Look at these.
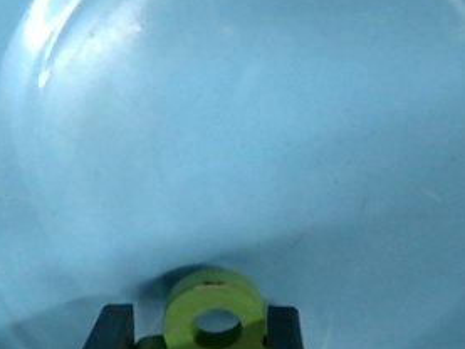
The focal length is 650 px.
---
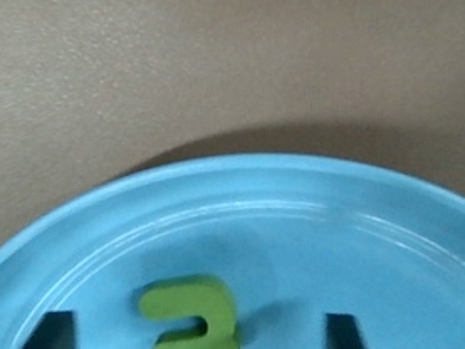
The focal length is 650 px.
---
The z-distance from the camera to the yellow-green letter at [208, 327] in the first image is 0.161 m.
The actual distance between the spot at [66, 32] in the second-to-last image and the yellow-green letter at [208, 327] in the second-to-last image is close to 0.078 m.
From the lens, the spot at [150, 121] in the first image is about 0.156 m away.
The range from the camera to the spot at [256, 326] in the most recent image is 0.182 m.
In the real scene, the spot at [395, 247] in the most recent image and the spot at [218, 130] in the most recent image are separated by 0.055 m, point to point.
